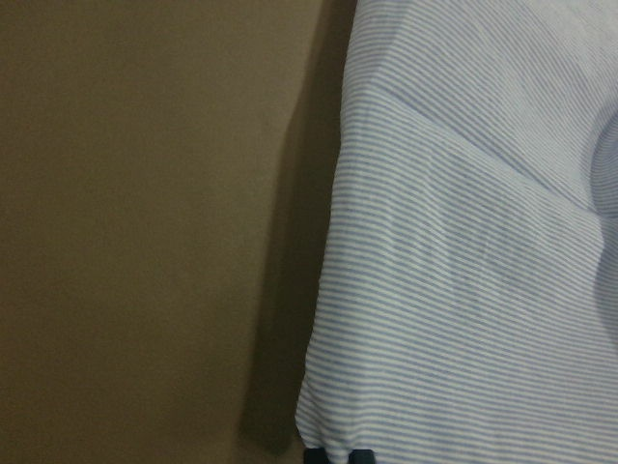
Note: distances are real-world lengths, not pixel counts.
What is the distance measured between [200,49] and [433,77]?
98 mm

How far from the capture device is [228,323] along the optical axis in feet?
0.512

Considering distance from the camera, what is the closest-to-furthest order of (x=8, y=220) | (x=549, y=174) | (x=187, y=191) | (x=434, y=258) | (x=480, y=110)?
(x=8, y=220) < (x=187, y=191) < (x=434, y=258) < (x=480, y=110) < (x=549, y=174)

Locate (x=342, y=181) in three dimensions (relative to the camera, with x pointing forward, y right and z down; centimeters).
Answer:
(16.4, 1.2, -2.0)

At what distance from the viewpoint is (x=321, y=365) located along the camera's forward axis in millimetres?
152

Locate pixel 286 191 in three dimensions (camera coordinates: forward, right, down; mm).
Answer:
(172, -9, -16)

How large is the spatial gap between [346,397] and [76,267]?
94 mm

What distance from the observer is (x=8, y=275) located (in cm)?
12.9

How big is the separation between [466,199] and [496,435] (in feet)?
0.322

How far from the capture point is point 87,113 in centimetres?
14.3

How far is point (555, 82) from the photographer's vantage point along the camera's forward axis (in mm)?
247

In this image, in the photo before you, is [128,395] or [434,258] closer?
[128,395]

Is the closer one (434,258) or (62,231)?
(62,231)

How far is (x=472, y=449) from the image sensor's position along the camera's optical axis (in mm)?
172

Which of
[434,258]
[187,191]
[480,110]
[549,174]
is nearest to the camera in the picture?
[187,191]

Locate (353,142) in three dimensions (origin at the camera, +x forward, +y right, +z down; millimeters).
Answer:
(167, 17, -34)

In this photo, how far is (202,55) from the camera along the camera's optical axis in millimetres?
162

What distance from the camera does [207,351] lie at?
15.2 centimetres

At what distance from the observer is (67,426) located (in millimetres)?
131

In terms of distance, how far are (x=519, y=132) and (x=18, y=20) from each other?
212 mm

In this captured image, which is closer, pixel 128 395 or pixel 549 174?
pixel 128 395

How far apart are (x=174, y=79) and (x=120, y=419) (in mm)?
113

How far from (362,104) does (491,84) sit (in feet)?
0.266
